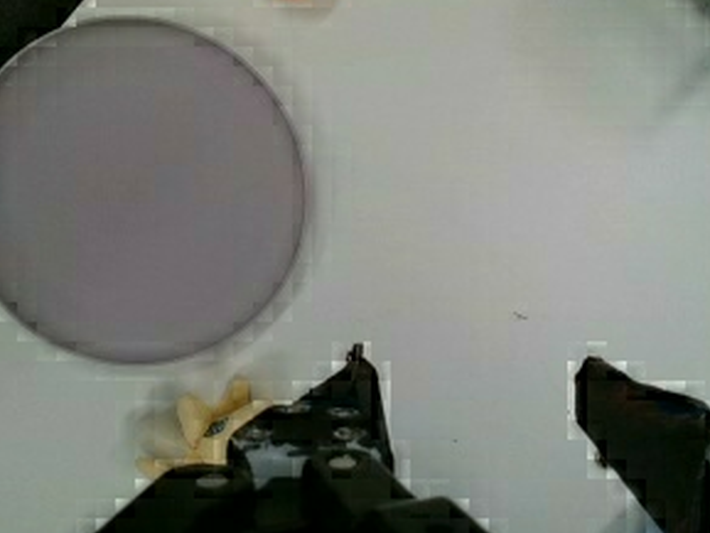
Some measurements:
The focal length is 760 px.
1. Locate the grey plate and estimate the distance from the camera (millimeters).
133,190, 498mm
2. The spot at 288,1 — depth (millimeters)? Just the number.
507
3. Point to the bare table, then give the depth in millimeters.
490,214, 522mm
